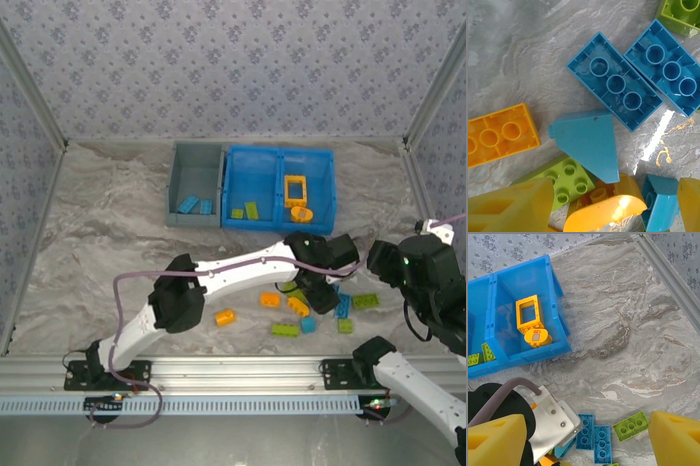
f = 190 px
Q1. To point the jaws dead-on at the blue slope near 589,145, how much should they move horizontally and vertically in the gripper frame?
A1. Left: 0.017 meters / up: 0.001 meters

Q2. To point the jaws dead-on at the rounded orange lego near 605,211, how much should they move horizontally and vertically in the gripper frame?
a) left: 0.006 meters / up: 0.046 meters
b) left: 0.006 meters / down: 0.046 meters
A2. b)

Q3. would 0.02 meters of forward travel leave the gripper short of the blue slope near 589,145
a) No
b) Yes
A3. b)

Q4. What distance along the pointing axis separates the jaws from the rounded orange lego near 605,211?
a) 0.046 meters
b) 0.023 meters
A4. b)

